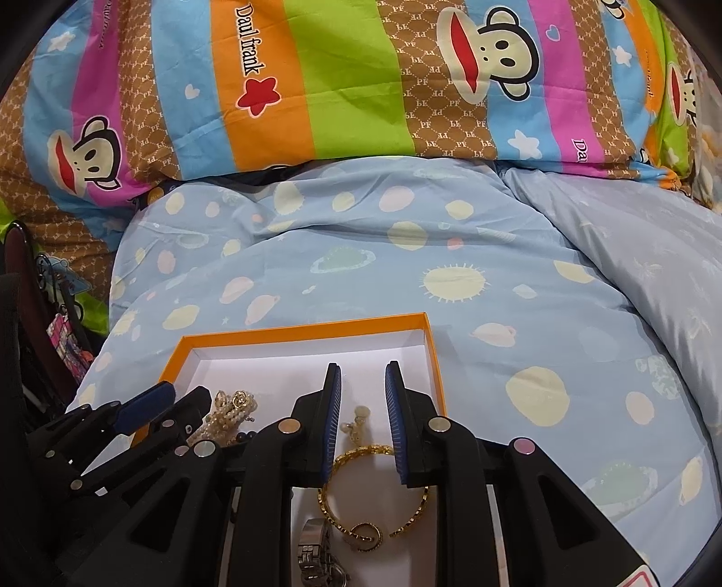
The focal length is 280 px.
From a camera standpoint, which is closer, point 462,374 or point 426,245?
point 462,374

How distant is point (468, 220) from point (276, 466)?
319mm

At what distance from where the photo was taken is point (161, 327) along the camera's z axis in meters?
0.273

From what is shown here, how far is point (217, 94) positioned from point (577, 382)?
563mm

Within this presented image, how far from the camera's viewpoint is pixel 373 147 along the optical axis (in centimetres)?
37.4

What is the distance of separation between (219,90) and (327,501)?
51.9cm

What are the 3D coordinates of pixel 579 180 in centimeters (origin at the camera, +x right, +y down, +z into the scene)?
(40.2, -23.0, 36.7)

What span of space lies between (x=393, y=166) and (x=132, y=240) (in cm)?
52.0

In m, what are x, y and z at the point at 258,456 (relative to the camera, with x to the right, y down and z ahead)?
(-0.028, 0.041, 0.063)

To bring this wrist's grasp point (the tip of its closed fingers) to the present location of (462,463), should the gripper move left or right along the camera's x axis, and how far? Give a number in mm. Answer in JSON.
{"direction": "right", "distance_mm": 24}

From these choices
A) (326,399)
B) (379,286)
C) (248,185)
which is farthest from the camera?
(248,185)

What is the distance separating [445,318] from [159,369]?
0.275 metres

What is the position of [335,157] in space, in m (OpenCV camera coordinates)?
(-0.041, -0.222, 0.383)

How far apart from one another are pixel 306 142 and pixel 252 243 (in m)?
0.171

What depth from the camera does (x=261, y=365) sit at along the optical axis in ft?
0.688

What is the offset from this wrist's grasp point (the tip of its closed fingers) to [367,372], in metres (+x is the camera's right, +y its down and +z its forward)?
(0.002, 0.011, 0.062)

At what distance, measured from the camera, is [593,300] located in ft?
0.651

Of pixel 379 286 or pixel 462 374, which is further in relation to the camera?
pixel 379 286

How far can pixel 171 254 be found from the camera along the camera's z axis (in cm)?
42.3

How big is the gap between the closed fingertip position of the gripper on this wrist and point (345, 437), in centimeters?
5.3

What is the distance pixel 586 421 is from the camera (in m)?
0.126

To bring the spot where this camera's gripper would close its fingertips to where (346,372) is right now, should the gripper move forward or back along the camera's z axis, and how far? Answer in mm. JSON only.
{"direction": "forward", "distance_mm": 66}

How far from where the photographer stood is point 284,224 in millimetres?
347

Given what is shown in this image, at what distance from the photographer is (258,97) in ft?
1.047

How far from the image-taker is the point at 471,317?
8.62 inches

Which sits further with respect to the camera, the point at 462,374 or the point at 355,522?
the point at 462,374

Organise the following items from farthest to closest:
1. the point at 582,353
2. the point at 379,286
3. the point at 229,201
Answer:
the point at 229,201, the point at 379,286, the point at 582,353
